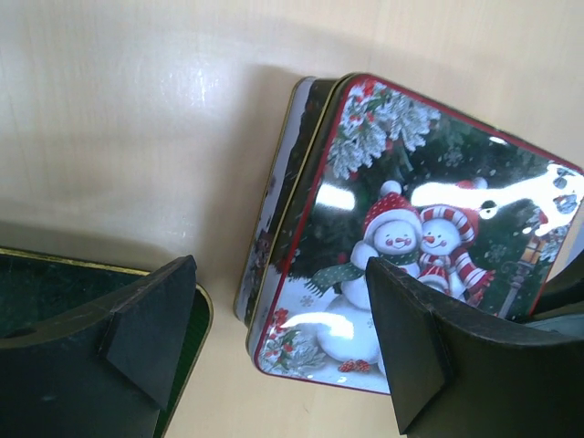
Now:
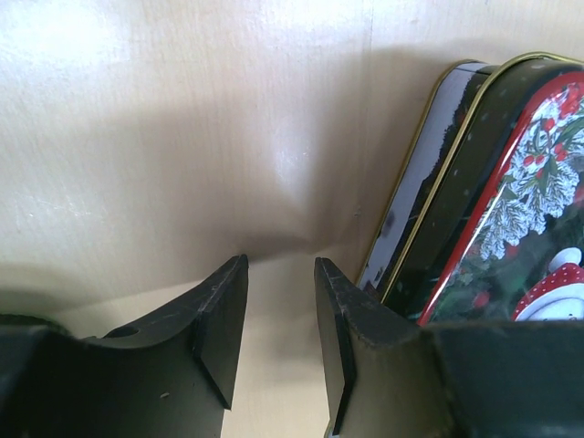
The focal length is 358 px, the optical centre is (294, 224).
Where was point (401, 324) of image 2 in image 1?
on the gripper
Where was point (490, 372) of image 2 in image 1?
on the gripper
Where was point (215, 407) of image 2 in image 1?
on the gripper
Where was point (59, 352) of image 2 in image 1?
on the gripper
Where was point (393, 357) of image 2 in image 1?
on the gripper
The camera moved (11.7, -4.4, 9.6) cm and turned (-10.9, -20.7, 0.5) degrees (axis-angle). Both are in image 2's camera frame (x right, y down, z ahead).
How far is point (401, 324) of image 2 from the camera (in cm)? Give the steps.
Same point in image 1: it moves with the camera, so can't triangulate
Estimated depth ≈ 7.7 cm
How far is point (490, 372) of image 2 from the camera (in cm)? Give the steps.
Same point in image 1: it moves with the camera, so can't triangulate
Estimated depth ≈ 3.1 cm
